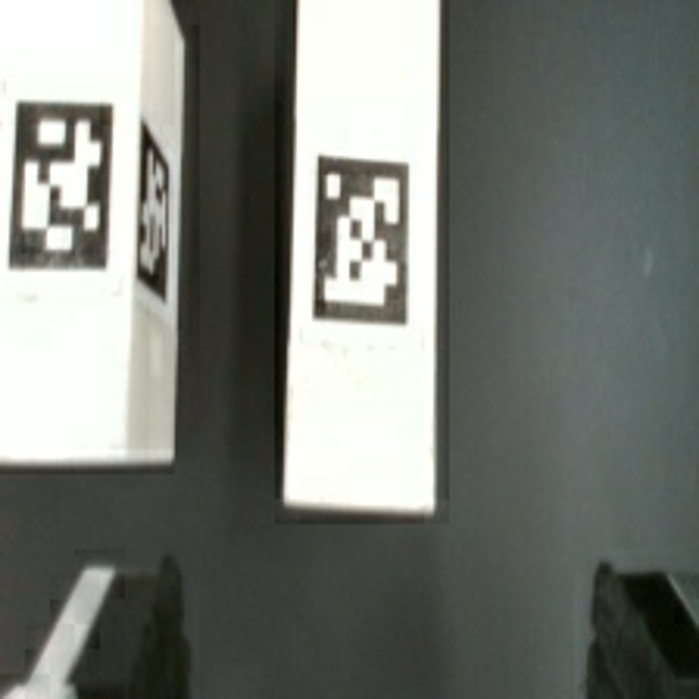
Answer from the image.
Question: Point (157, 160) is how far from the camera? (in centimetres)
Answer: 11.2

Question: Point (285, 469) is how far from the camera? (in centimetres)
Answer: 9.8

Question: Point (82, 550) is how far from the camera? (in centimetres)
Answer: 12.3

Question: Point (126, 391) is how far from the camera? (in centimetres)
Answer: 9.6

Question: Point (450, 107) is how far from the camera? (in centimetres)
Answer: 13.4

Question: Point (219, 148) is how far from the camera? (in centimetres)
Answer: 12.9

